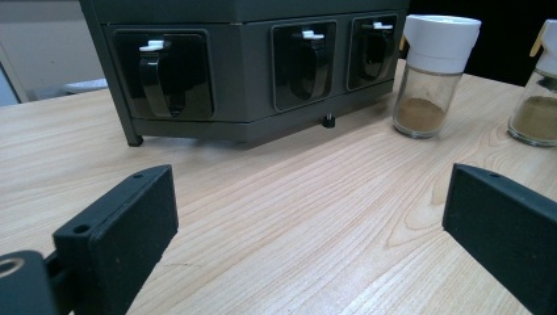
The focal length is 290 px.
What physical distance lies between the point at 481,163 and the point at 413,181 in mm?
86

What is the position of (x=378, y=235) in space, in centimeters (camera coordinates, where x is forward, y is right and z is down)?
(19.5, 6.9, 5.3)

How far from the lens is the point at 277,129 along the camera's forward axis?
27.8 centimetres

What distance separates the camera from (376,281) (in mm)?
165

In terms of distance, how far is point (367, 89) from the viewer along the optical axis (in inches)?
13.52

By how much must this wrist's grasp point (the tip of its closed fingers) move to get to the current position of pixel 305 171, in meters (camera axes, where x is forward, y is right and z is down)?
(0.146, 0.015, 0.004)

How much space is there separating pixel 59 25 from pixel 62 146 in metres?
1.279

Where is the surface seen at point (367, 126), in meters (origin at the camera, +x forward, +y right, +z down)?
(0.340, 0.105, -0.038)

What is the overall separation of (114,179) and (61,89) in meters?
1.423

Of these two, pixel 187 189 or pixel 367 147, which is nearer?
pixel 187 189

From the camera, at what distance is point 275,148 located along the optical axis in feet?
0.956

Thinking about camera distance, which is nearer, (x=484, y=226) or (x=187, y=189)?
(x=484, y=226)

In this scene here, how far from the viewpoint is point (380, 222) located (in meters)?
0.205

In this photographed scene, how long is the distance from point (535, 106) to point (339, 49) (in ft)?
0.695

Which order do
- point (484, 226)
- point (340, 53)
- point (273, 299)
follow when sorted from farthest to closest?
point (340, 53) > point (273, 299) > point (484, 226)

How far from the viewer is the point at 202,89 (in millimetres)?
232

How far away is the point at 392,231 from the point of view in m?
0.198

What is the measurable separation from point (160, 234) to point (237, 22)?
17.6cm

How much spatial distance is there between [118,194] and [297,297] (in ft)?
0.386

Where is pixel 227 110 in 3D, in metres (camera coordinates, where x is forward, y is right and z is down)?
(0.247, -0.044, -0.041)

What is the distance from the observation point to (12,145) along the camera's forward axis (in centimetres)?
28.4

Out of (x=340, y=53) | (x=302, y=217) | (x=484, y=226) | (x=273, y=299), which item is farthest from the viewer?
(x=340, y=53)

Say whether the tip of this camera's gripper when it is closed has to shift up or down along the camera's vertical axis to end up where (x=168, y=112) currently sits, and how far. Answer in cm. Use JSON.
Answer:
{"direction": "up", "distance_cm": 4.4}

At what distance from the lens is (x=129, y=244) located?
68 mm

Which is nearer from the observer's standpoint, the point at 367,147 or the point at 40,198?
the point at 40,198

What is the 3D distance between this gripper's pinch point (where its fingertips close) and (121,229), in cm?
6.7

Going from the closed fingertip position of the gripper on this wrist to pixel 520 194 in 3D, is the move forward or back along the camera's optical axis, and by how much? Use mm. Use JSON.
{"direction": "back", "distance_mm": 42}
